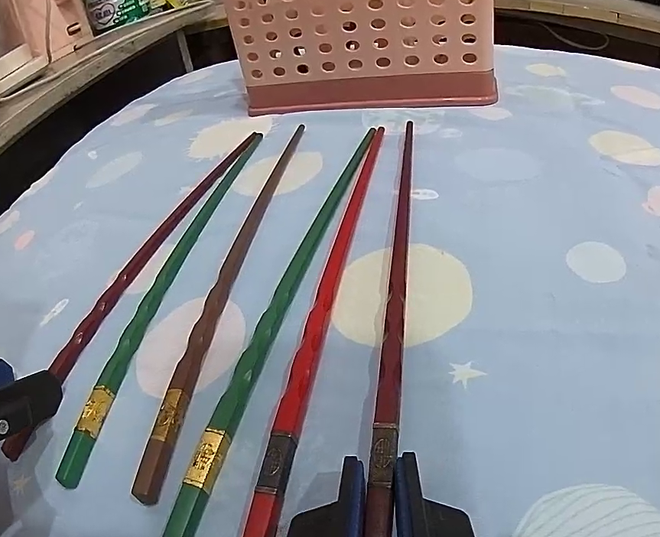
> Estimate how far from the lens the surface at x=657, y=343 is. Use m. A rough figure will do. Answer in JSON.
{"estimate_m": 0.13}
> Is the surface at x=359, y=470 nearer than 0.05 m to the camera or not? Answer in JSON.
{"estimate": false}
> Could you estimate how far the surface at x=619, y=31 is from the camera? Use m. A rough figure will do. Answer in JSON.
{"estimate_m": 0.51}
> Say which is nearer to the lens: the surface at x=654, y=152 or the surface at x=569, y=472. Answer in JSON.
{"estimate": "surface at x=569, y=472"}
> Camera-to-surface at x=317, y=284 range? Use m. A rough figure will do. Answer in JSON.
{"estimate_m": 0.19}
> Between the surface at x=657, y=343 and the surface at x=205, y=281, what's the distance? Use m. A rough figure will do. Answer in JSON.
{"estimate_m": 0.18}
